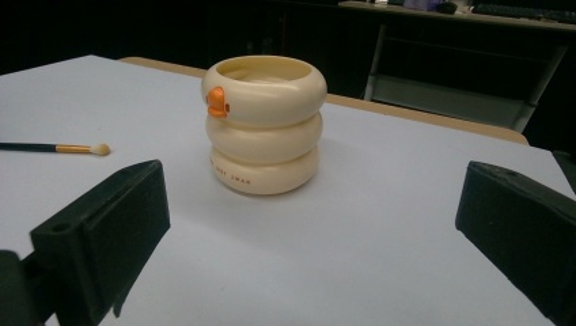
Edge to edge, how wide is the cup?
0.096 metres

What's nearer the camera in this picture, the cup or the brush?
the cup

